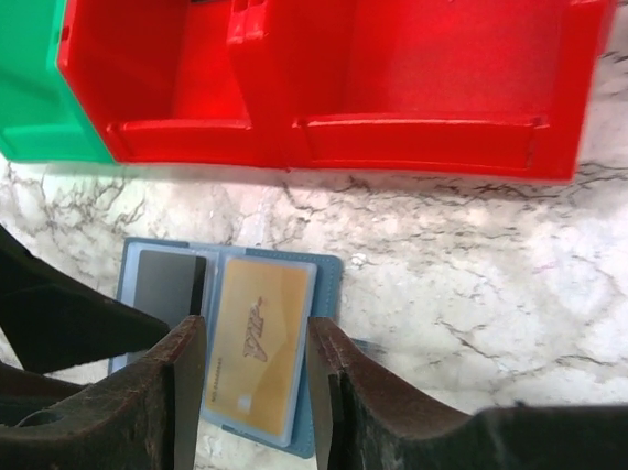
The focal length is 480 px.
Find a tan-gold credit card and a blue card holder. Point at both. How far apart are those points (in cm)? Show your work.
Tan-gold credit card: pixel (267, 291), depth: about 25.5 cm
Blue card holder: pixel (328, 264), depth: about 24.5 cm
Gap across the image: about 3.5 cm
Depth gap = 25.5 - 24.5 = 1.0 cm
Distance = sqrt(gap across the image^2 + depth gap^2) = sqrt(3.5^2 + 1.0^2) = 3.6 cm
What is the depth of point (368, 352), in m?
0.235
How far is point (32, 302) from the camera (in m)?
0.226
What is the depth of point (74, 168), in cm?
36.0
